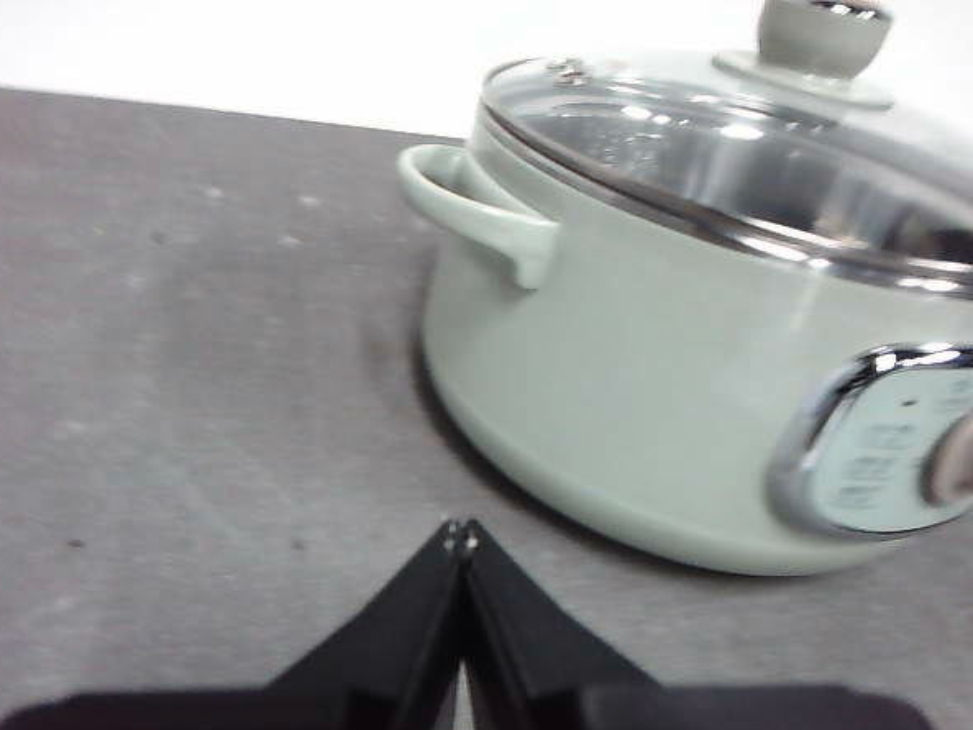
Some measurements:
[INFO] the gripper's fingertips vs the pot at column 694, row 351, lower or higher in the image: lower
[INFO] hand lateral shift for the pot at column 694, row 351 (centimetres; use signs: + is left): -7
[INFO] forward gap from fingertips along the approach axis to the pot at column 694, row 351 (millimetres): 104
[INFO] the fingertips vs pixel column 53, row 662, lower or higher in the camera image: higher
